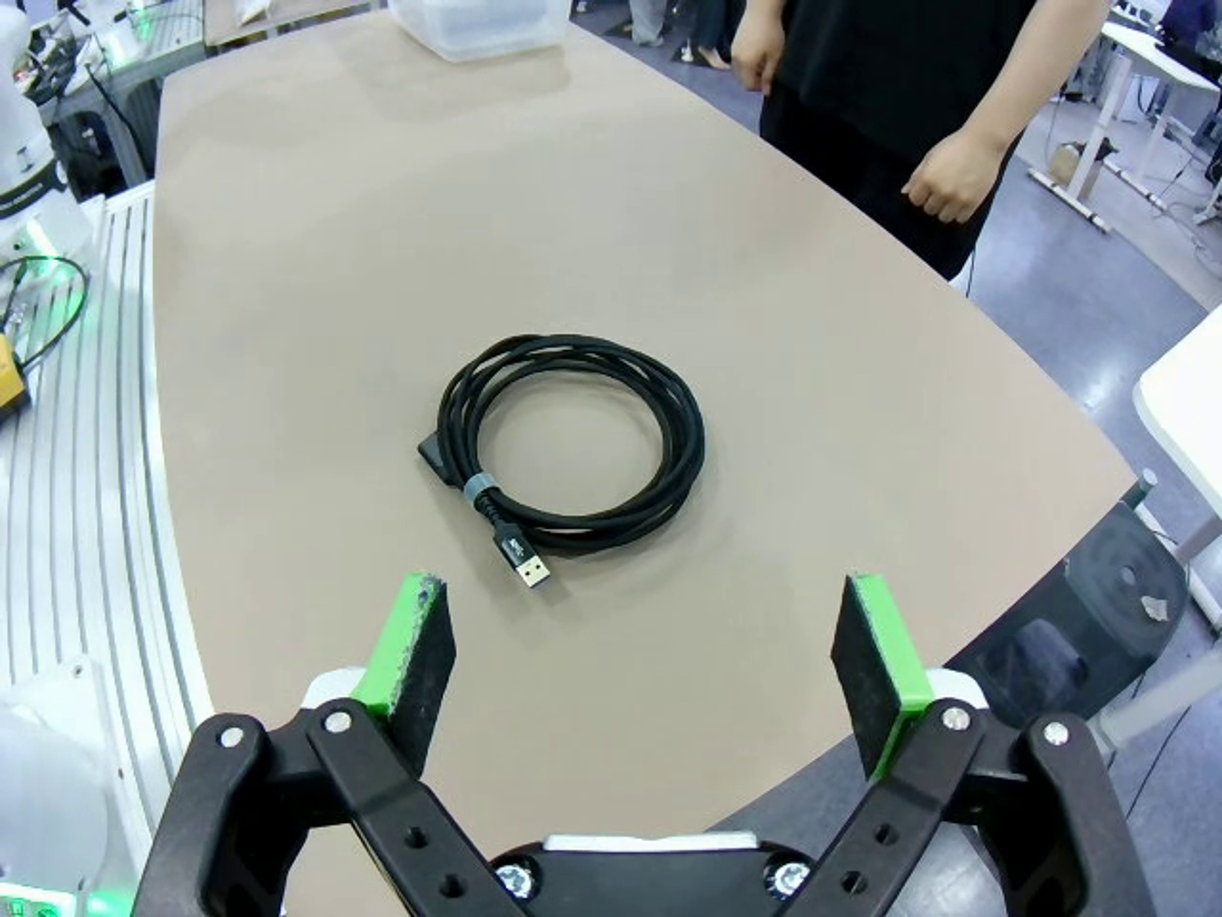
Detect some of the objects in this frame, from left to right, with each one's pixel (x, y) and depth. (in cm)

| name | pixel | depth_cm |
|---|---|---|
| white table | [90, 572] | 47.7 |
| white table | [168, 33] | 145.0 |
| white table | [348, 211] | 53.8 |
| coiled black USB cable | [520, 532] | 33.9 |
| white table | [1179, 400] | 48.0 |

